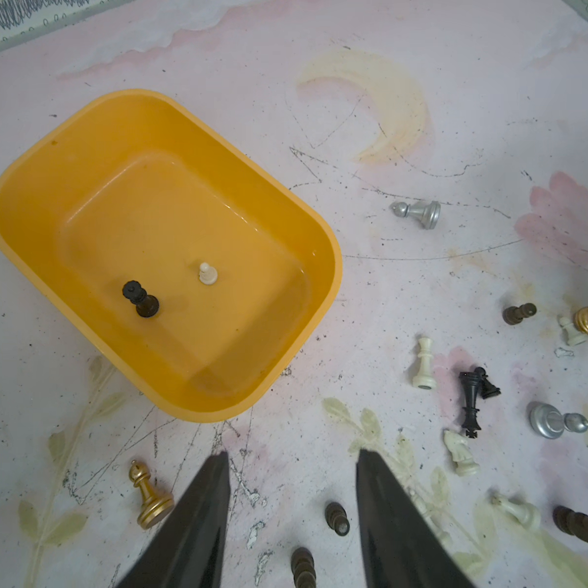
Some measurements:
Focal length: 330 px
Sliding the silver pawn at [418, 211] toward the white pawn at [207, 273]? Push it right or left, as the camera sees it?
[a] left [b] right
a

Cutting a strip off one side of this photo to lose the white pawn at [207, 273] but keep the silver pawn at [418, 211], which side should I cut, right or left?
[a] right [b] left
b

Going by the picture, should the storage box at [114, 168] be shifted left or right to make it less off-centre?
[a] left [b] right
b

